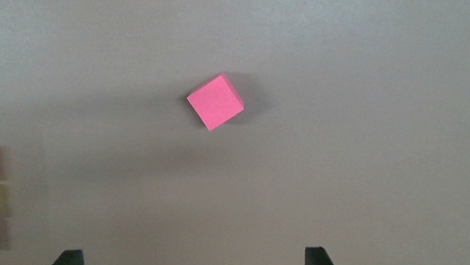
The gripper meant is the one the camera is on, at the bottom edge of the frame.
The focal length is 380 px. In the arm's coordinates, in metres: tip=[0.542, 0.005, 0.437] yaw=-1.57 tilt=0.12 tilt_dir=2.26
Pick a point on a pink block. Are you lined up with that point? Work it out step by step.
Pink block: at (216, 101)
Going straight down, the gripper lands at: (234, 108)
Offset right in the image ≈ -0.026 m
Offset up in the image ≈ 0.010 m
Image right, in the arm's axes = (cos(yaw), sin(yaw)) = (cos(-1.57), sin(-1.57)) = (0.001, -1.000)
Image up, in the arm's axes = (-sin(yaw), cos(yaw)) = (1.000, 0.001)
Move = offset right × image right + offset up × image up = -0.026 × (0.001, -1.000) + 0.010 × (1.000, 0.001) = (0.010, 0.026) m
Goal = tip + move = (0.542, 0.005) + (0.010, 0.026) = (0.552, 0.031) m
Distance to move = √(0.010² + 0.026²) = 0.028 m
Lined up (within 0.02 m)? 0.028 ≥ 0.02, so no
